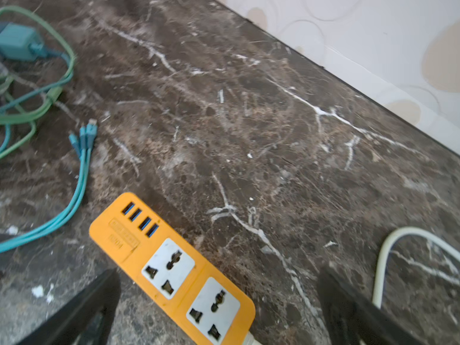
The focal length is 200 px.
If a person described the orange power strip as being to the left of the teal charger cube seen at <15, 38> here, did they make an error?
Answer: yes
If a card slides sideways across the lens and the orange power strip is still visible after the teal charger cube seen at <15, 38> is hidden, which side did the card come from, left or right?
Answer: left
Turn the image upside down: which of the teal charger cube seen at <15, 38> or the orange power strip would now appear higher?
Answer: the orange power strip
